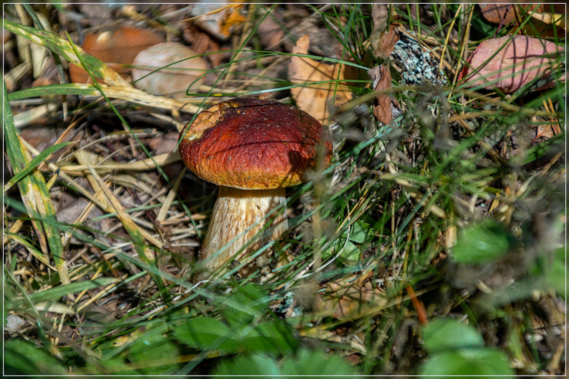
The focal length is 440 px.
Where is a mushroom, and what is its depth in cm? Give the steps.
Position in the image: (250, 171)
Edges: (204, 279), (273, 101)
Span in pixels = √((273 - 204)² + (279 - 101)²) = 191 px
Physical span ≈ 9.3 cm
Distance = focal length × physical span / span in pixels = 440 × 9.3 / 191 = 21.4 cm
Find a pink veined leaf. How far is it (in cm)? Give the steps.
Position in the image: (509, 62)
Edges: (461, 73), (562, 50)
Span in pixels = √((562 - 461)² + (73 - 50)²) = 104 px
Physical span ≈ 5.7 cm
Distance = focal length × physical span / span in pixels = 440 × 5.7 / 104 = 24.1 cm
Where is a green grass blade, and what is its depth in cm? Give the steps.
Position in the image: (66, 51)
Edges: (5, 19), (129, 84)
Span in pixels = √((129 - 5)² + (84 - 19)²) = 140 px
Physical span ≈ 8.0 cm
Distance = focal length × physical span / span in pixels = 440 × 8.0 / 140 = 25.1 cm
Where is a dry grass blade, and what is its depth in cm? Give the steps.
Position in the image: (34, 194)
Edges: (4, 87), (65, 281)
Span in pixels = √((65 - 4)² + (281 - 87)²) = 203 px
Physical span ≈ 10.8 cm
Distance = focal length × physical span / span in pixels = 440 × 10.8 / 203 = 23.4 cm
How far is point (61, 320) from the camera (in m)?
0.217
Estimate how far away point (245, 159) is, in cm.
20.3
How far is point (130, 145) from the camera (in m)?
0.289
